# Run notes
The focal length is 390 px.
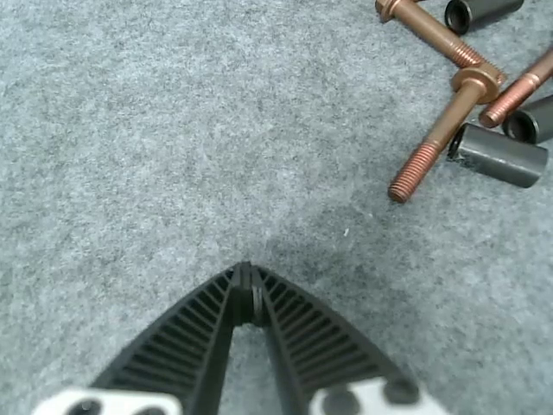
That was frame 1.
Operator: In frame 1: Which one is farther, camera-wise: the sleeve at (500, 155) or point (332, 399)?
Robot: sleeve at (500, 155)
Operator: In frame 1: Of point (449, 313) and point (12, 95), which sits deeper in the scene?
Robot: point (12, 95)
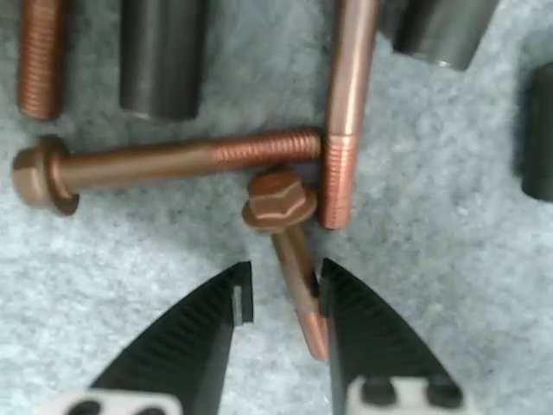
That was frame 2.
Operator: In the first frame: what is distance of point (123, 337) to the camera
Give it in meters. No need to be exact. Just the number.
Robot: 0.15
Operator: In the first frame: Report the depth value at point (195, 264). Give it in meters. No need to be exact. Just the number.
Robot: 0.16
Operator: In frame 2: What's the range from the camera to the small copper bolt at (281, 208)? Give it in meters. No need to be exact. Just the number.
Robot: 0.10
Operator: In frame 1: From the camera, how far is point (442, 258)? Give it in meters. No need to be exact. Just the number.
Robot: 0.16
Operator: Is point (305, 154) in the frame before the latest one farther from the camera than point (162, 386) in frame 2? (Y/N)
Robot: Y
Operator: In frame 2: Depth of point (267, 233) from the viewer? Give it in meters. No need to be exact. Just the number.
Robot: 0.12
